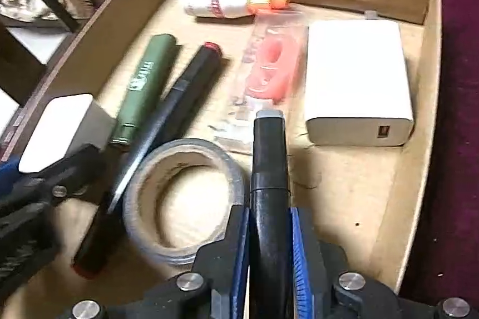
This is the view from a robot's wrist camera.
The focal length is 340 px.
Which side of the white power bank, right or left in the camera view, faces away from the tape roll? right
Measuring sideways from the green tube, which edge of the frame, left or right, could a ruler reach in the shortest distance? left
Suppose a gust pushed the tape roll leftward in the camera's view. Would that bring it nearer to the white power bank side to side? no
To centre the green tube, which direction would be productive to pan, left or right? left
